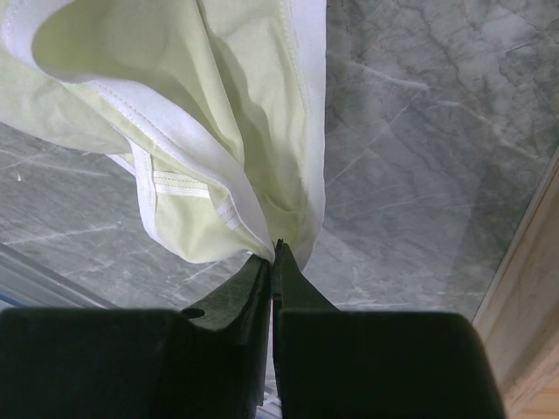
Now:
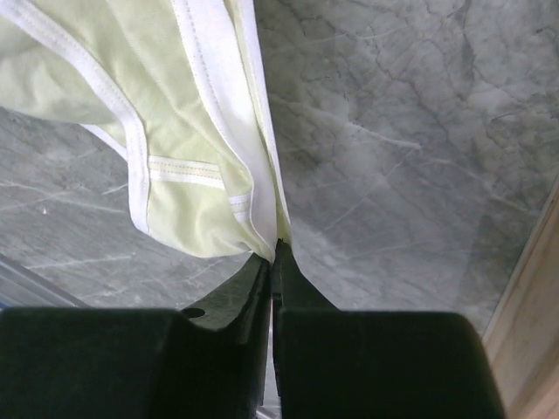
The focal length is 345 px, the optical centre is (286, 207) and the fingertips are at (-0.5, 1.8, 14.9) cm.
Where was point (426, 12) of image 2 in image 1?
out of view
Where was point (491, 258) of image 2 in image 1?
[497, 212]
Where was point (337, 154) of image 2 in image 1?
[338, 98]
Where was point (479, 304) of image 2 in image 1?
[482, 263]
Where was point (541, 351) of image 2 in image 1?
[550, 303]
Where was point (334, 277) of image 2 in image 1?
[333, 239]
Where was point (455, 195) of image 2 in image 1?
[463, 143]
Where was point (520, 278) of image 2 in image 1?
[526, 232]
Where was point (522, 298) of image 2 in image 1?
[529, 253]
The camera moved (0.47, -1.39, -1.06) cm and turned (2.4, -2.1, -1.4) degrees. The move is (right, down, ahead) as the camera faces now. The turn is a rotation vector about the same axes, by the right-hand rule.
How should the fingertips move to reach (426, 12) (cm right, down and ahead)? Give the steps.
In image 1: out of view, so can't triangulate
Depth ≈ 10.8 cm
Right of the camera ≈ 4.5 cm
Down from the camera ≈ -6.2 cm
From the fingertips = (right, down, depth) - fingertips = (4.5, -6.2, 10.8) - (-0.5, 1.8, 14.9) = (5.0, -8.0, -4.1) cm
Would the fingertips close on that exact spot? no
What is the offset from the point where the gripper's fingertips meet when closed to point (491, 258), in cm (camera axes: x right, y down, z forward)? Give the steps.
In image 1: (497, 212)
Lens distortion: small
Without the rotation = (497, 212) rotated by (-2.4, 2.1, 1.4) degrees = (515, 232)
Parallax in y = 232 - 258 = -26 px
Pixels from centre = 232 - 207 = 25 px
Depth = (focal length × move down - pixels from centre × move ahead) / parallax = (345 × (-1.39) - 25 × (-1.06)) / (-26) = (-479.55 - (-26.5)) / (-26) = -453.05 / (-26) = 17.4 cm
Right of the camera = (x - centre x) × depth / focal length = (491 - 286) × 17.4 / 345 = 10.3 cm
Down from the camera = (y - centre y) × depth / focal length = (258 - 207) × 17.4 / 345 = 2.6 cm
From the fingertips = (right, down, depth) - fingertips = (10.3, 2.6, 17.4) - (-0.5, 1.8, 14.9) = (10.8, 0.8, 2.5) cm
Would the fingertips close on that exact spot? no
